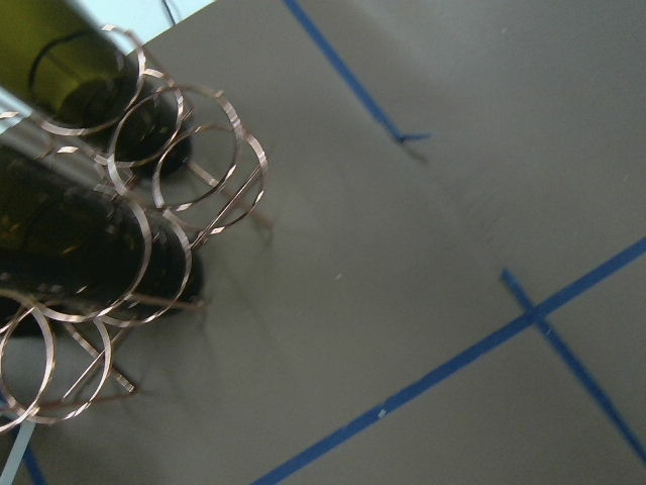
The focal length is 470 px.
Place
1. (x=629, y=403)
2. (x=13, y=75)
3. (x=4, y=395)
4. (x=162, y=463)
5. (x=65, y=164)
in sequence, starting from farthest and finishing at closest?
(x=65, y=164) → (x=4, y=395) → (x=162, y=463) → (x=629, y=403) → (x=13, y=75)

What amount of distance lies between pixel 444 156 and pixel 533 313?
0.460ft

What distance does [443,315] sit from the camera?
1.169 ft

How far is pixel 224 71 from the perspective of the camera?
0.427 meters

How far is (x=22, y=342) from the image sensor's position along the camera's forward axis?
396mm

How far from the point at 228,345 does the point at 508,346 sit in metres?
0.213

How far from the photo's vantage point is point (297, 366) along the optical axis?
363mm

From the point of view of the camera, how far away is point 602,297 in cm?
34.4

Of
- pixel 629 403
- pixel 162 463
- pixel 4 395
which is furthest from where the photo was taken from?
pixel 4 395

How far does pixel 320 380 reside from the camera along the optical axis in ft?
1.175

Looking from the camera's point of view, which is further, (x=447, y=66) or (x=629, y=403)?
(x=447, y=66)

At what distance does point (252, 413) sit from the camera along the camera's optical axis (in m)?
0.359

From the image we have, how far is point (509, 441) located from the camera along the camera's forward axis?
0.332 meters

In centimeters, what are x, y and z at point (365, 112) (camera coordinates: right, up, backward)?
(3.6, 11.3, -40.0)

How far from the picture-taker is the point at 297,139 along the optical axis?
0.403 meters

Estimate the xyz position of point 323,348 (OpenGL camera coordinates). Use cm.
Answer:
(0.0, -7.9, -36.3)

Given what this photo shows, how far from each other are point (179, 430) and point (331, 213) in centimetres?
20.8

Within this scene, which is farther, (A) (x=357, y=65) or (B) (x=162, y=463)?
(A) (x=357, y=65)

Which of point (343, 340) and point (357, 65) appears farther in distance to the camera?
point (357, 65)

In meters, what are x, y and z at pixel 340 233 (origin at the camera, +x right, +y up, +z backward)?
(0.014, 0.009, -0.380)

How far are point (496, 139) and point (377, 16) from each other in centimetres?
15.5

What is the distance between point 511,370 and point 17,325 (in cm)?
39.9

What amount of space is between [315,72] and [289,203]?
122 millimetres
